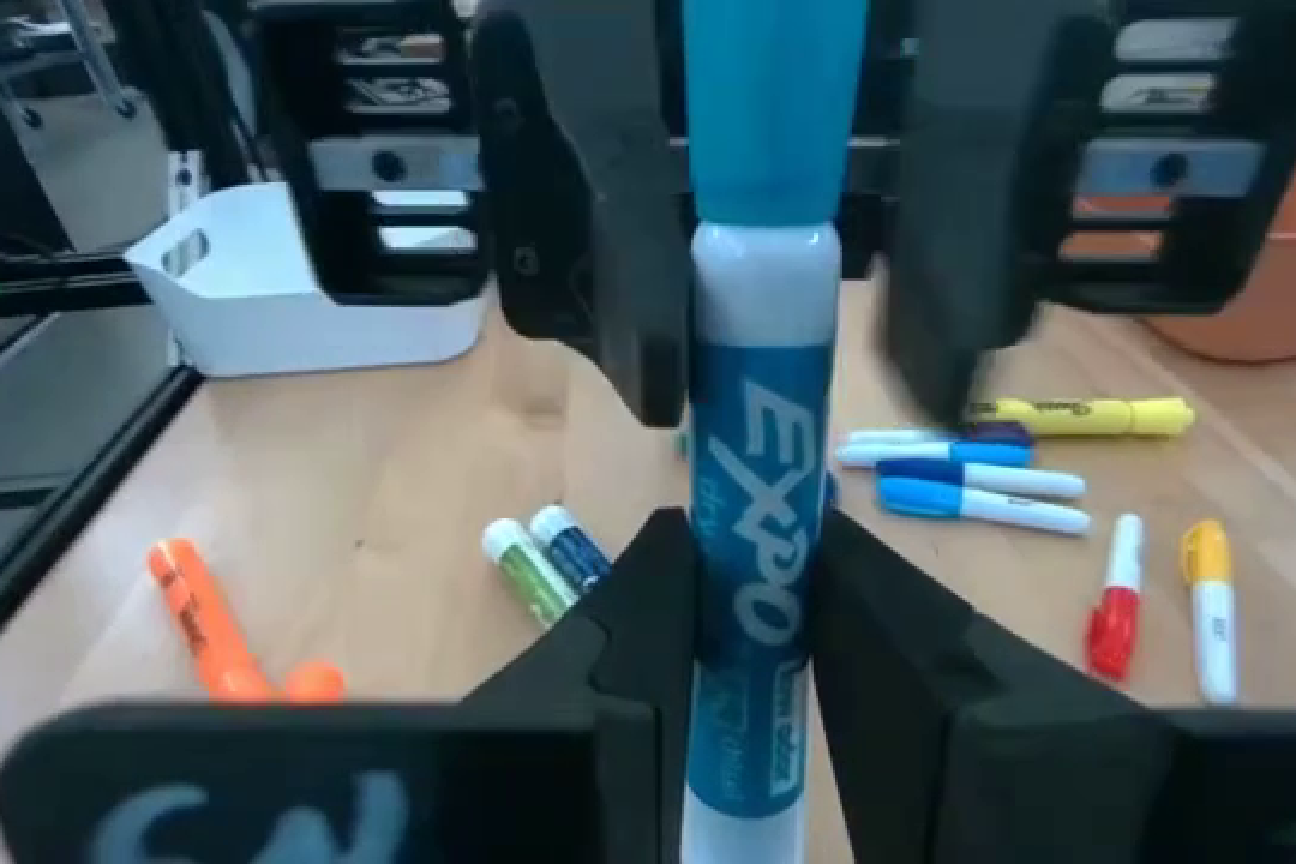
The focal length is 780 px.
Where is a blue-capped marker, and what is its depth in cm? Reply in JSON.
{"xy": [913, 495], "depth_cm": 34.5}
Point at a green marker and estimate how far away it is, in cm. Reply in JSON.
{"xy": [512, 550], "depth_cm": 32.5}
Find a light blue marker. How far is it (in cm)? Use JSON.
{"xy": [774, 49], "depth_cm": 7.2}
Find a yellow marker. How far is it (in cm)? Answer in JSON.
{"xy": [1050, 418], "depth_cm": 37.8}
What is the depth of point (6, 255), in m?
0.630
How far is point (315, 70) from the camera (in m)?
0.139
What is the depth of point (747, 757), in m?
0.098
